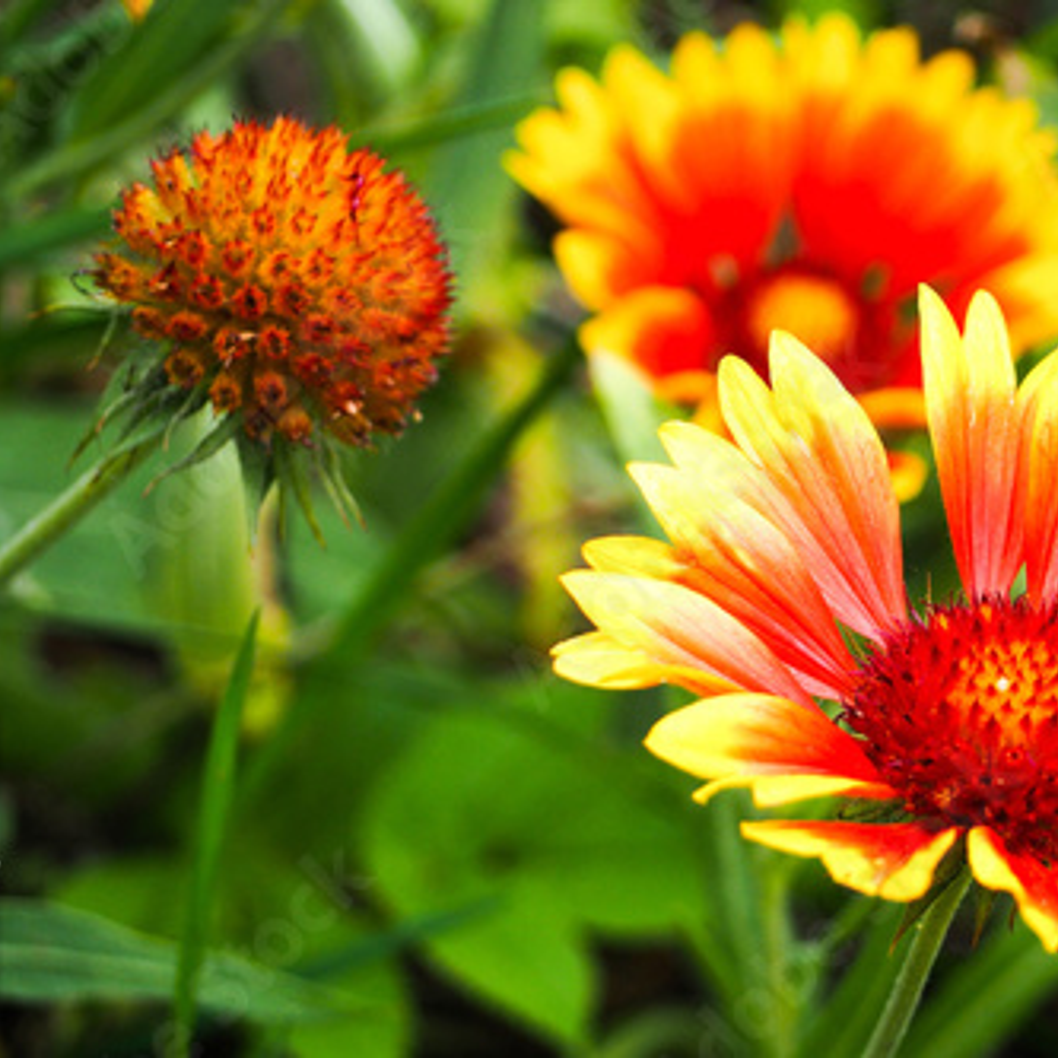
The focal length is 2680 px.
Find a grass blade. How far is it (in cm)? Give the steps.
Location: (211, 834)
Opposite edges: (179, 1050), (255, 611)
Size in pixels = √((255 − 179)² + (1050 − 611)²) = 446 px
Real size ≈ 3.5 cm
Depth = focal length × real size ÷ size in pixels = 2680 × 3.5 ÷ 446 = 21.0 cm
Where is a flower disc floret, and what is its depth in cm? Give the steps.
Location: (284, 281)
Opposite edges: (135, 185), (430, 382)
Size in pixels = √((430 − 135)² + (382 − 185)²) = 355 px
Real size ≈ 2.7 cm
Depth = focal length × real size ÷ size in pixels = 2680 × 2.7 ÷ 355 = 20.4 cm
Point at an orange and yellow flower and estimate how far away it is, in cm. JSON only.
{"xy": [1034, 643], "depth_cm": 21.1}
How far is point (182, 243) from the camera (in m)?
0.201
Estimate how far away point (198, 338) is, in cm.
20.0
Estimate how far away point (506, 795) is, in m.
0.307
